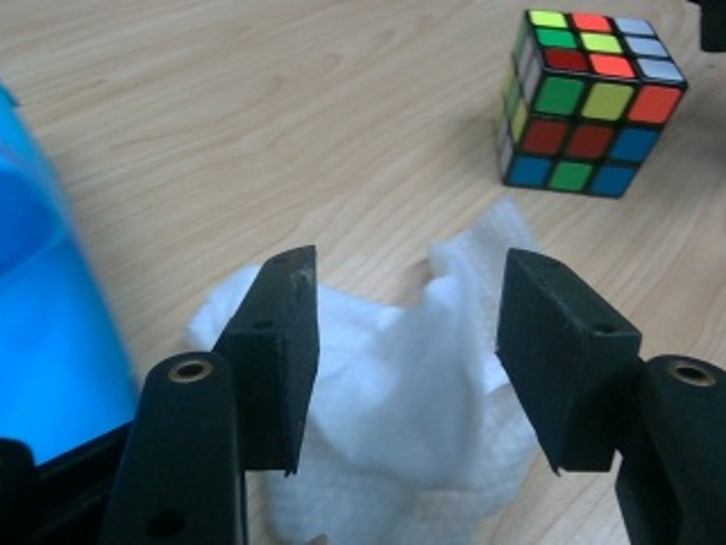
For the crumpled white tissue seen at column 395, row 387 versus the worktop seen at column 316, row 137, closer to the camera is the crumpled white tissue.
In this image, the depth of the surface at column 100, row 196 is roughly 20.8cm.
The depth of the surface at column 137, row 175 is 21.7cm.
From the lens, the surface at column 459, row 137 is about 24.8cm away.
